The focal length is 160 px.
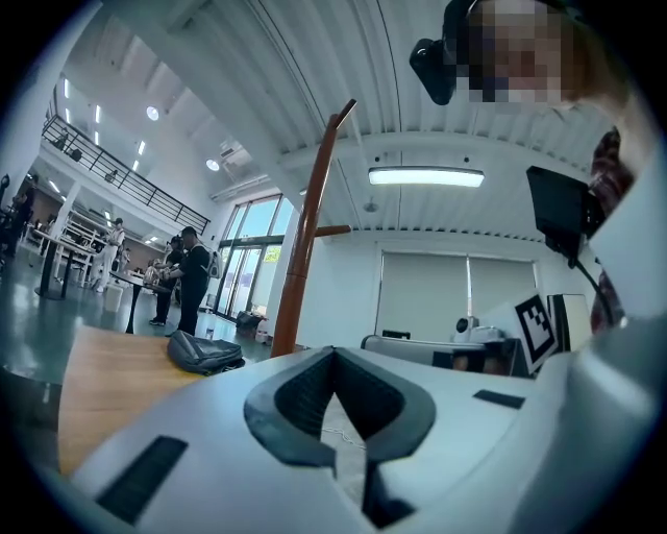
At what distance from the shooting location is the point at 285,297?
21.6cm

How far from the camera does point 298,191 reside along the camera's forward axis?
2.14 metres

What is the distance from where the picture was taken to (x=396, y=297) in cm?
287.4

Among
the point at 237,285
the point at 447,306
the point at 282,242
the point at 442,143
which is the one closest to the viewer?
the point at 442,143

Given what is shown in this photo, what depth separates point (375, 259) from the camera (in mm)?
3046

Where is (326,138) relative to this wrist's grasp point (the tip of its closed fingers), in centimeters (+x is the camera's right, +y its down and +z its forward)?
(-2.0, -37.0, 21.0)

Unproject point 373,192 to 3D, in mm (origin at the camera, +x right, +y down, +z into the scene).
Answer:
(609, -1099, 2119)

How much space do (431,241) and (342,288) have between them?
6.568 ft

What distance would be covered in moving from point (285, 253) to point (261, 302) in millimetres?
1513

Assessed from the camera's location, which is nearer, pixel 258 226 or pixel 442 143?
pixel 442 143

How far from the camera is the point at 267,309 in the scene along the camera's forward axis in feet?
11.37

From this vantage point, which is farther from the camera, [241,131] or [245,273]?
[245,273]

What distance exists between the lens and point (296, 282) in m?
0.22

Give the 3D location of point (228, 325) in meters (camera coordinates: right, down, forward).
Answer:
(-2.779, 1.569, 3.682)

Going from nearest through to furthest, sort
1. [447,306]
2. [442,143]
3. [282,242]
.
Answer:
[442,143]
[447,306]
[282,242]

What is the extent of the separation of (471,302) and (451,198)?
1.96 meters

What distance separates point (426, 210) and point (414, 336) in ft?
7.31

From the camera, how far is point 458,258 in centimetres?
266.8

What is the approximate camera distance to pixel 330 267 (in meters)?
3.28

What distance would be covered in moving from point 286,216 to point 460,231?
4487mm

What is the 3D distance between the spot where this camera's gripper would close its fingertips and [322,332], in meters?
3.11

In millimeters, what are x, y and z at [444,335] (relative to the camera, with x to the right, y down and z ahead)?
(2077, 1242, 2410)

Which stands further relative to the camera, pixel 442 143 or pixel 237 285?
pixel 237 285

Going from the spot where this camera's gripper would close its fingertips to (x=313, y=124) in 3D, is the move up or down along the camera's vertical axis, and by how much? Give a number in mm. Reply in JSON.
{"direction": "up", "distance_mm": 1537}

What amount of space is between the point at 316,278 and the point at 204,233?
6039 millimetres

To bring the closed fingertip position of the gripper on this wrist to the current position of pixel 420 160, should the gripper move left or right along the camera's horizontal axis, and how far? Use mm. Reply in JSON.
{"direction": "right", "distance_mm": 1001}

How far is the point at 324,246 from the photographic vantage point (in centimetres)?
345.5
